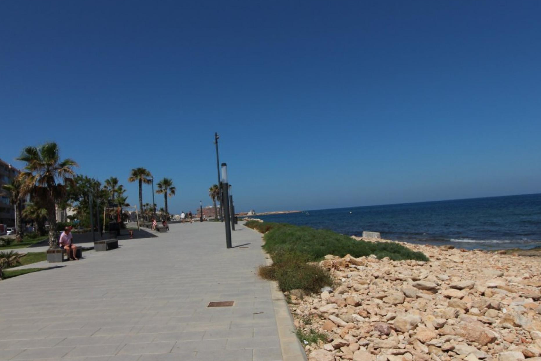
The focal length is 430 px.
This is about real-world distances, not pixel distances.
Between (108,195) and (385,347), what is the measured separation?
54.2m

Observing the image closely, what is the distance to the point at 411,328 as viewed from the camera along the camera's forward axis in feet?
19.0

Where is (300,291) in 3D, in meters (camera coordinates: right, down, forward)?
(0.54, 2.03, 7.91)

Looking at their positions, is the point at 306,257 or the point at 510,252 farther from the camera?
the point at 510,252

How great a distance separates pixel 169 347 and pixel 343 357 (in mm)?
2019

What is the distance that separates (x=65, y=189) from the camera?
882 inches

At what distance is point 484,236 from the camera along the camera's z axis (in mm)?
34234

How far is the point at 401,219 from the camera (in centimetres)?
7329

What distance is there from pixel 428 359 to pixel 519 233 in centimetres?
3471

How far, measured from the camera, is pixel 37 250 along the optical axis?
902 inches

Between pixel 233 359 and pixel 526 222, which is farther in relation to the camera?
pixel 526 222

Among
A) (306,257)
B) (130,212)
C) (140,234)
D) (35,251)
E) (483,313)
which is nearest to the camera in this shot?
(483,313)

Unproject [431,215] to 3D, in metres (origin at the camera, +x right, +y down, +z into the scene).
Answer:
(28.72, 6.42, 80.49)

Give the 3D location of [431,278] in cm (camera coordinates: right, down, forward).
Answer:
(323, 200, 901)

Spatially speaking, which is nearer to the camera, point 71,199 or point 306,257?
point 306,257

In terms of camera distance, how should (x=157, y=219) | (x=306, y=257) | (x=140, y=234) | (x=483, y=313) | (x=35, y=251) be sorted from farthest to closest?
1. (x=157, y=219)
2. (x=140, y=234)
3. (x=35, y=251)
4. (x=306, y=257)
5. (x=483, y=313)

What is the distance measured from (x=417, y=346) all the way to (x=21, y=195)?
2174 cm

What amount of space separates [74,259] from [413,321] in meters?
14.4

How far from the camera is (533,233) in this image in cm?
3374

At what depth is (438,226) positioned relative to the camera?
50297 millimetres

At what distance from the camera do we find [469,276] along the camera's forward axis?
1116 cm

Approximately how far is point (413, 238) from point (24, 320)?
3259 cm

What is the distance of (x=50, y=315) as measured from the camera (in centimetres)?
696
